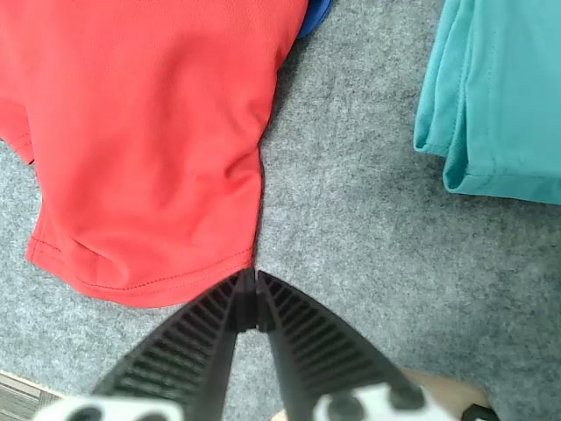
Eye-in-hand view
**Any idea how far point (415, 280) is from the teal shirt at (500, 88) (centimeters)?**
10.7 cm

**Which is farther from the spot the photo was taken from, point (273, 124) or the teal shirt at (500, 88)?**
point (273, 124)

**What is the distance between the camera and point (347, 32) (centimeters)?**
22.4 cm

